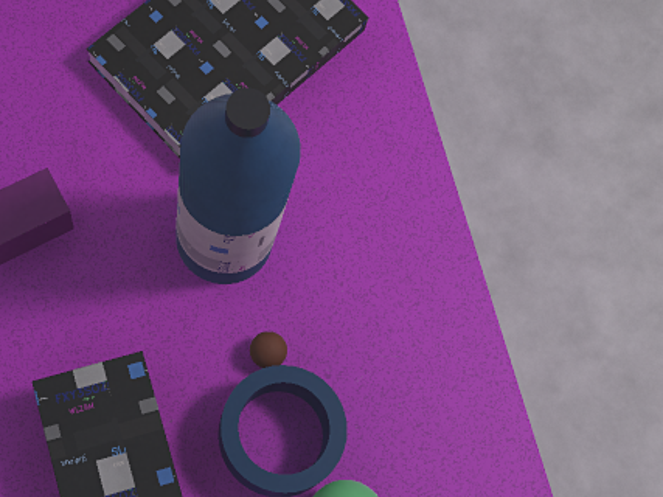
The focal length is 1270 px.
Say which is more distant from the camera: pixel 241,216 or pixel 170,123.
pixel 170,123
what is distance of pixel 247,48 to the camera
(Unit: mm) A rough figure will do.
roughly 1168 millimeters
How far is the book located at 227,30 from me, looking through this camera (mm)? A rough figure will do.
roughly 1170 millimeters
